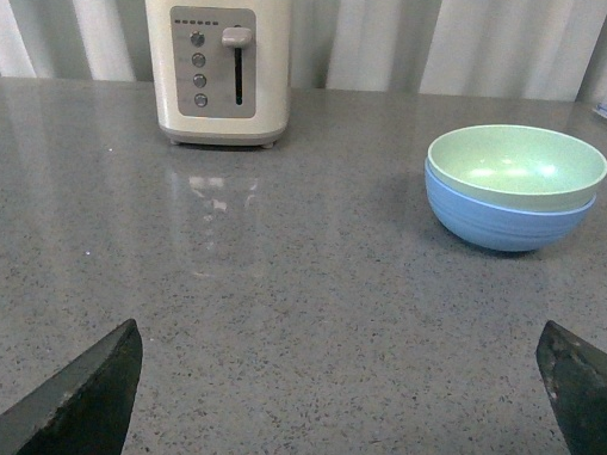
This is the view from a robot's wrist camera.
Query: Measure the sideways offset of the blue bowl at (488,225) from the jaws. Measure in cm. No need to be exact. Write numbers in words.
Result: right: fourteen centimetres
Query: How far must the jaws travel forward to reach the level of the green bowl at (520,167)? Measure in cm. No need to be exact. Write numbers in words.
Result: thirty-three centimetres
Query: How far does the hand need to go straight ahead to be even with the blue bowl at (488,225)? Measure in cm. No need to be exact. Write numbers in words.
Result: twenty-four centimetres
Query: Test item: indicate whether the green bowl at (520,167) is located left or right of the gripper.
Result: right
